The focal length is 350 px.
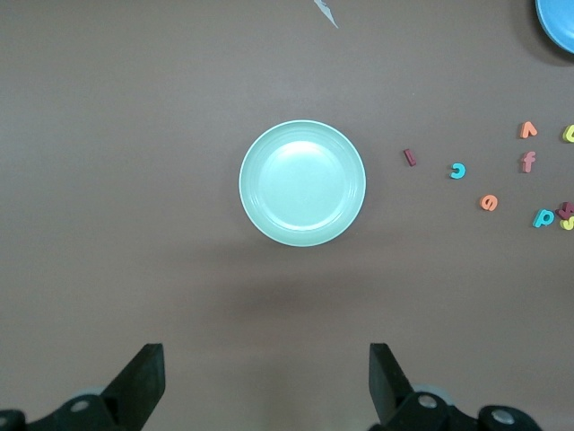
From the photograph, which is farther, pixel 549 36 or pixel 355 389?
pixel 355 389

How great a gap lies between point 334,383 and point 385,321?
0.479 feet

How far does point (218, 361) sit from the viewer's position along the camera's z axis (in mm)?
613

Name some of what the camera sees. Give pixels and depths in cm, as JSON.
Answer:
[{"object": "green plate", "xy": [302, 183], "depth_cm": 55.9}]

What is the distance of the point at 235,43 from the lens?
0.533 m

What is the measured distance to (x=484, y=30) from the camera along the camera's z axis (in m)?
0.527

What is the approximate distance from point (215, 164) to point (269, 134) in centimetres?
10.1

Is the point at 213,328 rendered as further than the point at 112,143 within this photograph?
Yes

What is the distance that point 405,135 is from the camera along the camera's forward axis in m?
0.554

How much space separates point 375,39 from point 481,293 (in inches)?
17.83

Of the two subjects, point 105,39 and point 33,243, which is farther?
point 33,243

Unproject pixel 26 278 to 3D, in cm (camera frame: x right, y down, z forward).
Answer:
(-45.4, 10.2, 59.3)

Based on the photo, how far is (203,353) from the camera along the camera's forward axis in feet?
2.004

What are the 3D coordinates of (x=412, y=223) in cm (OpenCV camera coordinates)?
(20.3, 0.6, 57.5)

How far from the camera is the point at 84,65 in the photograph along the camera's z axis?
0.539 meters

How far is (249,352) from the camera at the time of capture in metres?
0.610

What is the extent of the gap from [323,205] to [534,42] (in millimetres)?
408

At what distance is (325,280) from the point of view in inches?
23.21
